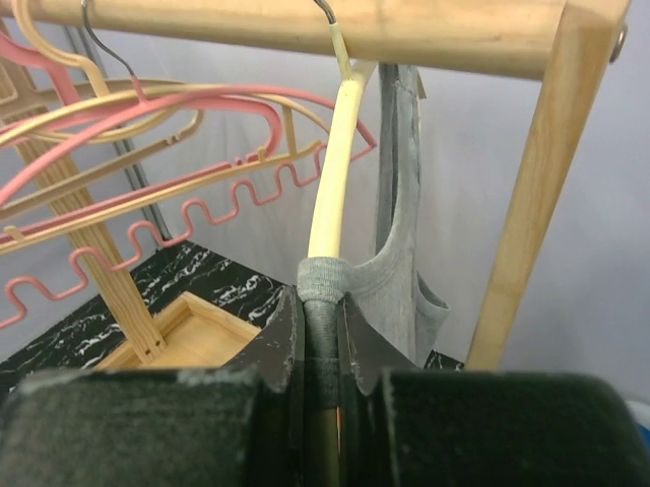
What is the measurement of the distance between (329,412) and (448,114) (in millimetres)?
414

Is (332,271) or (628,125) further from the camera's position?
(628,125)

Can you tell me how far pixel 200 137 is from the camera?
2.368 ft

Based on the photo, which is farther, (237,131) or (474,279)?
(237,131)

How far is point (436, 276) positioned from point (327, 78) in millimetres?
319

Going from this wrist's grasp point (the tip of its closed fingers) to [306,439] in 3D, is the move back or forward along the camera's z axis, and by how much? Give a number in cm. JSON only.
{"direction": "back", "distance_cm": 5.2}

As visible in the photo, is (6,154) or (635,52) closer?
(635,52)

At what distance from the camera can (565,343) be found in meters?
0.54

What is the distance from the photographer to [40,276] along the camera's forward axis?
2.615ft

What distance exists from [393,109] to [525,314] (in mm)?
451

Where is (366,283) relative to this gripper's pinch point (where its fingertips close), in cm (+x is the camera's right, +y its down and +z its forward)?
(1.6, -0.6, 0.1)

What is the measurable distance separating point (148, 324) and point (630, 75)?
0.71 metres

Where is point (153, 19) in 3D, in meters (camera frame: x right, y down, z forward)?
(-0.103, -0.134, 0.232)

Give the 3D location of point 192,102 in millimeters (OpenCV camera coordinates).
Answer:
(-109, -116, 317)

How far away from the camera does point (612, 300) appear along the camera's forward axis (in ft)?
1.52

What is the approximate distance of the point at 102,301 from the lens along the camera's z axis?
2.722ft

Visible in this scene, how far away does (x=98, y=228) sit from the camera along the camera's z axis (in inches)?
21.16

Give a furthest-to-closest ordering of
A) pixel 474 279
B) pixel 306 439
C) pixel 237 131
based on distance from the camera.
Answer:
1. pixel 237 131
2. pixel 474 279
3. pixel 306 439

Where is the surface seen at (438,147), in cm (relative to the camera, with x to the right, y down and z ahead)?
(13.0, -12.0, 47.3)

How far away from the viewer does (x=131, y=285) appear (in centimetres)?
61.6

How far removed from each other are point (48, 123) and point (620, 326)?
62.1cm

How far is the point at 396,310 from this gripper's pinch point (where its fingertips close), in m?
0.04

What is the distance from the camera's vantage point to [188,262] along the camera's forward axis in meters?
0.91

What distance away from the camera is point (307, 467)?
0.10 metres

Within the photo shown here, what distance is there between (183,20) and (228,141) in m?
0.48

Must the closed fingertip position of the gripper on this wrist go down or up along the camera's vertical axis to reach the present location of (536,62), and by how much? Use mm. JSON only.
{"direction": "up", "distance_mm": 86}

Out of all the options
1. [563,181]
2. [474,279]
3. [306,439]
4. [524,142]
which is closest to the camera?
[306,439]
